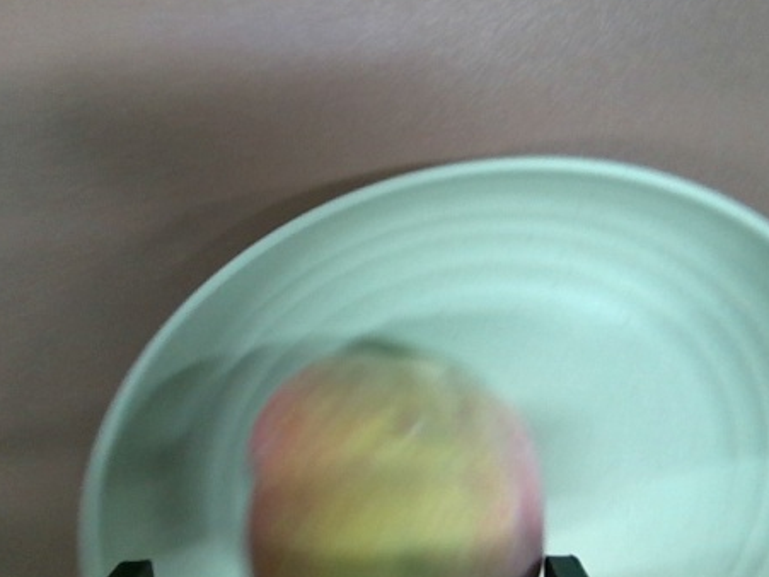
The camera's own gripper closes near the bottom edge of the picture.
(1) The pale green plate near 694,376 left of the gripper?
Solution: no
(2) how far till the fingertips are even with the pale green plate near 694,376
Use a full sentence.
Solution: The remaining forward travel before the fingers are even with the pale green plate near 694,376 is 3.4 cm.
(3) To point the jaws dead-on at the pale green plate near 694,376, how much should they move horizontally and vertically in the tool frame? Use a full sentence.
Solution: The sideways and vertical offset from the gripper's axis to the pale green plate near 694,376 is 9.9 cm to the right and 4.3 cm up.
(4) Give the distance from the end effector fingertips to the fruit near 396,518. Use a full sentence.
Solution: The distance from the fingertips to the fruit near 396,518 is 3.5 cm.
